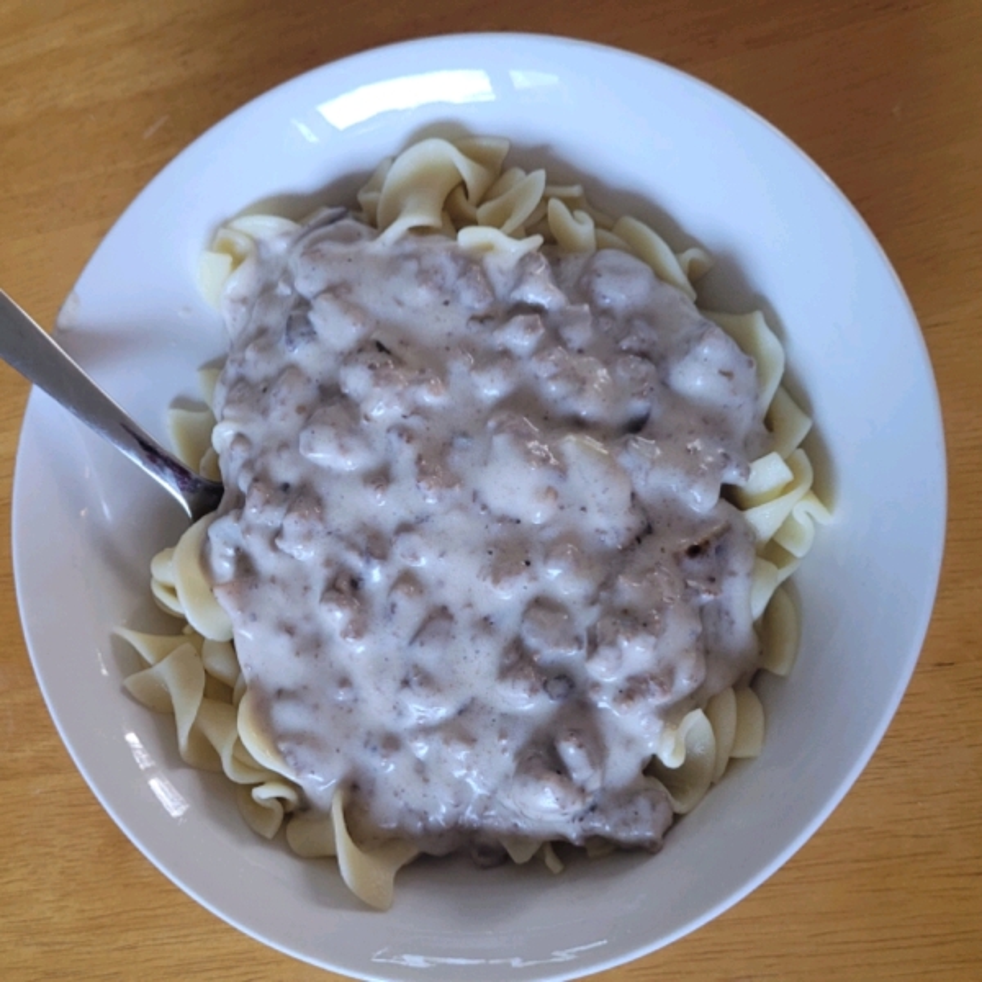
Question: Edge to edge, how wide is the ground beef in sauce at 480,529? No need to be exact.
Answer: 13 cm

